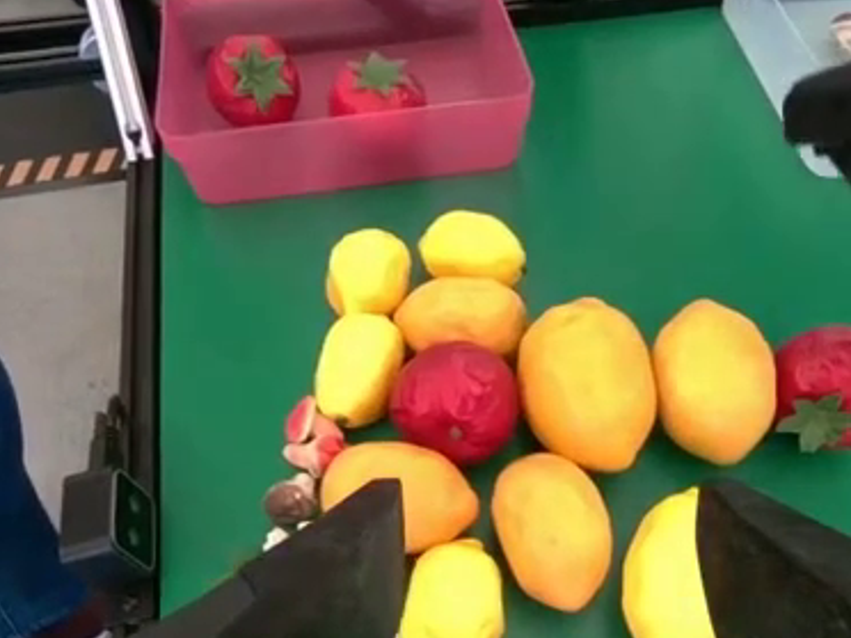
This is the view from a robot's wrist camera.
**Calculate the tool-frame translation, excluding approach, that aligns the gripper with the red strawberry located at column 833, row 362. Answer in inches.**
You'd move 7.1 in right and 3.0 in down.

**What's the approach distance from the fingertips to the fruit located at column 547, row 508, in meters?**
0.226 m ahead.

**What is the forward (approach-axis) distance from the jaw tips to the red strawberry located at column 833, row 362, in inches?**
Roughly 11.6 in.

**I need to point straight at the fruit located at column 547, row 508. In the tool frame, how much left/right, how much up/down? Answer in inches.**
Move 0.8 in right and 5.1 in down.

